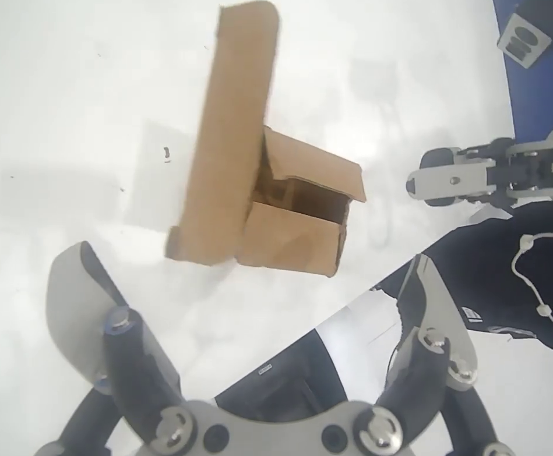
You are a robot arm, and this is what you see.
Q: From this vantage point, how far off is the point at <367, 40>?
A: The distance between the lens and the point at <367, 40> is 11.7 inches.
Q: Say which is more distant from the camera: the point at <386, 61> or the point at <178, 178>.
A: Of the point at <386, 61> and the point at <178, 178>, the one sitting further away is the point at <386, 61>.
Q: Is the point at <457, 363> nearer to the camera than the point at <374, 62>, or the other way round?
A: Looking at the point at <374, 62> and the point at <457, 363>, what sits nearer the lens is the point at <457, 363>.
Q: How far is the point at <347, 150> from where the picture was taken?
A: The camera is separated from the point at <347, 150> by 11.6 inches.
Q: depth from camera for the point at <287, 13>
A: The depth of the point at <287, 13> is 10.0 inches.
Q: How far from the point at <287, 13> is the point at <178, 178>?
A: The direct distance between the point at <178, 178> and the point at <287, 13> works out to 7.1 inches.
